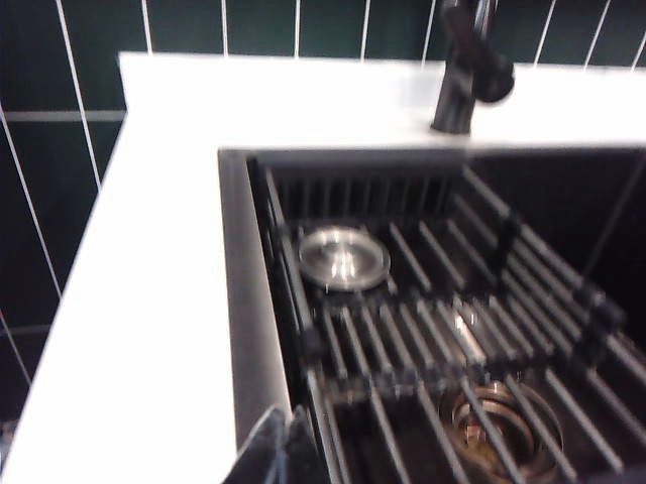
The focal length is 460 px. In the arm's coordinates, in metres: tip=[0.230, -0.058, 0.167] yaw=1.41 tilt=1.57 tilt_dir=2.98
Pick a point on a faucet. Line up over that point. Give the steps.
Faucet: pixel (478, 75)
Where the gripper would land: below the picture
Error right in the picture: about 0.139 m
Error up in the picture: about 0.382 m
Picture right, in the arm's axes = (cos(yaw), sin(yaw)) = (cos(1.41), sin(1.41)) = (0.160, 0.987)
Picture up, in the arm's axes = (-sin(yaw), cos(yaw)) = (-0.987, 0.160)
Move = error right * picture right + error up * picture up = 0.139 * (0.160, 0.987) + 0.382 * (-0.987, 0.160) = (-0.355, 0.198) m
New position = tip + move = (0.230, -0.058) + (-0.355, 0.198) = (-0.125, 0.140) m
Length of the move = sqrt((-0.355)^2 + 0.198^2) = 0.406 m
Lined up before the move (within 0.02 m)? 0.406 >= 0.02, so no
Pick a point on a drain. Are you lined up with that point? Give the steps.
Drain: pixel (532, 458)
Where the gripper would land: below the picture
Error right in the picture: about 0.137 m
Error up in the picture: about 0.118 m
Picture right, in the arm's axes = (cos(yaw), sin(yaw)) = (cos(1.41), sin(1.41)) = (0.160, 0.987)
Picture up, in the arm's axes = (-sin(yaw), cos(yaw)) = (-0.987, 0.160)
Move = error right * picture right + error up * picture up = 0.137 * (0.160, 0.987) + 0.118 * (-0.987, 0.160) = (-0.095, 0.154) m
New position = tip + move = (0.230, -0.058) + (-0.095, 0.154) = (0.135, 0.096) m
Length of the move = sqrt((-0.095)^2 + 0.154^2) = 0.181 m
Lined up (within 0.02 m)? 0.181 >= 0.02, so no
